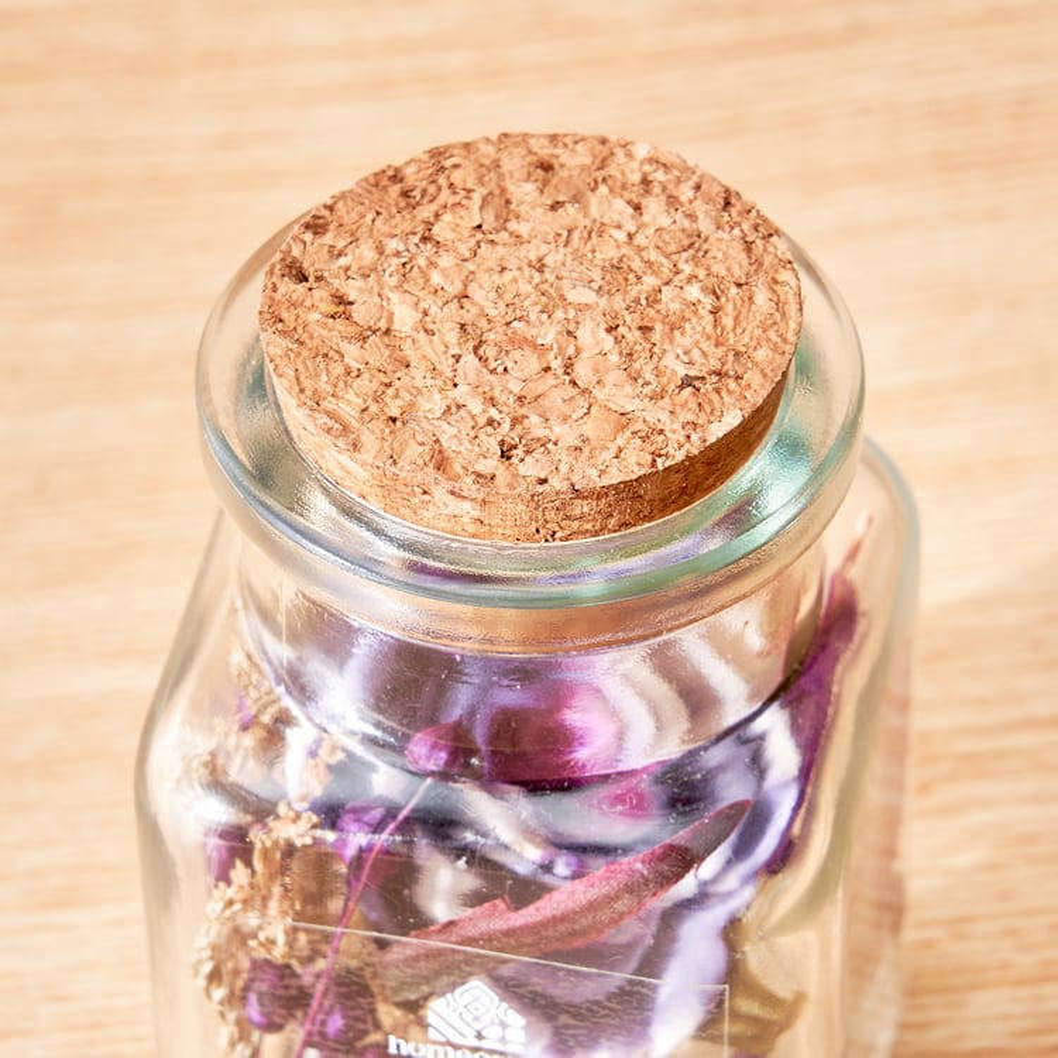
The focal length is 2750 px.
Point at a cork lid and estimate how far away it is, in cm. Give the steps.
Location: (531, 337)
Opposite edges: (264, 350), (797, 325)
Apparent size = √((797 − 264)² + (350 − 325)²) = 534 px
True size ≈ 5.0 cm
Distance = focal length × true size ÷ apparent size = 2750 × 5.0 ÷ 534 = 25.7 cm
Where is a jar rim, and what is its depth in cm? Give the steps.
Location: (535, 570)
Opposite edges: (219, 485), (845, 485)
Apparent size = 845 − 219 = 626 px
True size ≈ 5.8 cm
Distance = focal length × true size ÷ apparent size = 2750 × 5.8 ÷ 626 = 25.5 cm
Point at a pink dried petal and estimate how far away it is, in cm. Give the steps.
Location: (553, 911)
Opposite edges: (390, 982), (748, 807)
Apparent size = √((748 − 390)² + (982 − 807)²) = 398 px
True size ≈ 3.9 cm
Distance = focal length × true size ÷ apparent size = 2750 × 3.9 ÷ 398 = 26.9 cm
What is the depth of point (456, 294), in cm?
25.9
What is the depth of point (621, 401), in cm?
25.0
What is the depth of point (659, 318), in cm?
25.8
